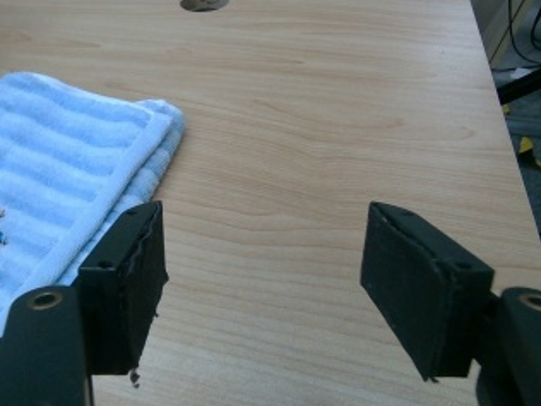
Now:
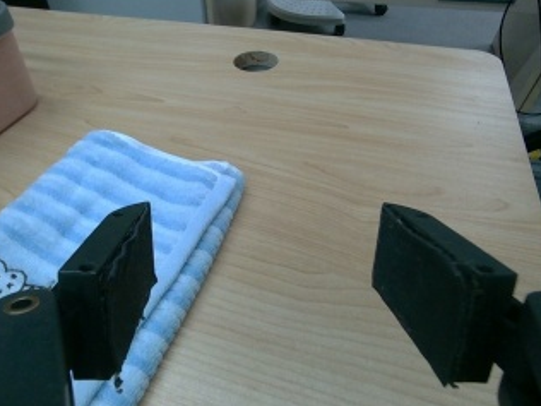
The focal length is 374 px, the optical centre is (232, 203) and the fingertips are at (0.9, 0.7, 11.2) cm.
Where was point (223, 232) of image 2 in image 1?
[157, 175]
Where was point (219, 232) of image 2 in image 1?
[153, 175]
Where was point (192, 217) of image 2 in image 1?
[120, 160]
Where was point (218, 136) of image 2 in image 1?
[159, 78]
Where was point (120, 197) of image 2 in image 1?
[40, 144]
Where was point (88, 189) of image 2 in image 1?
[1, 136]
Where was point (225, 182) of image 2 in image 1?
[159, 120]
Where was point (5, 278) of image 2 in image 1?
out of view
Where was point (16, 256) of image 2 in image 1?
out of view
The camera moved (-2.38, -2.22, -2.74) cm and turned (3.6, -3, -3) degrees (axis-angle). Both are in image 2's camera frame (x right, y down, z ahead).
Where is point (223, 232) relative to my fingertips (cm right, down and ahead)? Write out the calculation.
In image 1: (157, 175)
Lens distortion: small
Without the rotation = (157, 175) rotated by (-3.6, 3, 3) degrees = (178, 195)
Shift in x = 178 − 223 = -45 px
Pixels from centre = 178 − 232 = -54 px
Depth = (focal length × move right − pixels from centre × move ahead) / shift = (374 × (-2.38) − (-54) × (-2.74)) / (-45) = (-890.12 − 147.96) / (-45) = -1038.08 / (-45) = 23.1 cm
Right of the camera = (x − centre x) × depth / focal length = (223 − 232) × 23.1 / 374 = -0.6 cm
Down from the camera = (y − centre y) × depth / focal length = (232 − 203) × 23.1 / 374 = 1.8 cm
From the fingertips = (right, down, depth) − fingertips = (-0.6, 1.8, 23.1) − (0.9, 0.7, 11.2) = (-1.5, 1.1, 11.9) cm
Between the fingers? no
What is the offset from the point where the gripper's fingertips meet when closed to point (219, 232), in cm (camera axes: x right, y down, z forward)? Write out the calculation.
In image 1: (153, 175)
Lens distortion: small
Without the rotation = (153, 175) rotated by (-3.6, 3, 3) degrees = (174, 195)
Shift in x = 174 − 219 = -45 px
Pixels from centre = 174 − 232 = -58 px
Depth = (focal length × move right − pixels from centre × move ahead) / shift = (374 × (-2.38) − (-58) × (-2.74)) / (-45) = (-890.12 − 158.92) / (-45) = -1049.04 / (-45) = 23.3 cm
Right of the camera = (x − centre x) × depth / focal length = (219 − 232) × 23.3 / 374 = -0.8 cm
Down from the camera = (y − centre y) × depth / focal length = (232 − 203) × 23.3 / 374 = 1.8 cm
From the fingertips = (right, down, depth) − fingertips = (-0.8, 1.8, 23.3) − (0.9, 0.7, 11.2) = (-1.7, 1.1, 12.1) cm
Between the fingers? no
